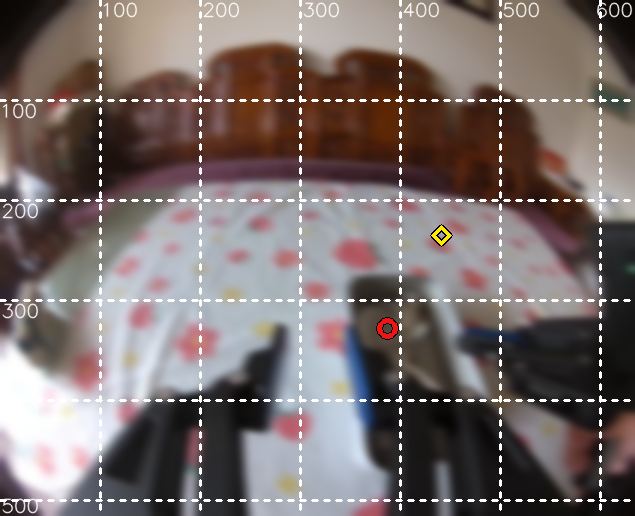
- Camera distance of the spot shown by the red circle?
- 10.1 in.
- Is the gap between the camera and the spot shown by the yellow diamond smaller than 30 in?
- Yes.
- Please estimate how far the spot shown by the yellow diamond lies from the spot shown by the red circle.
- 11.8 in.
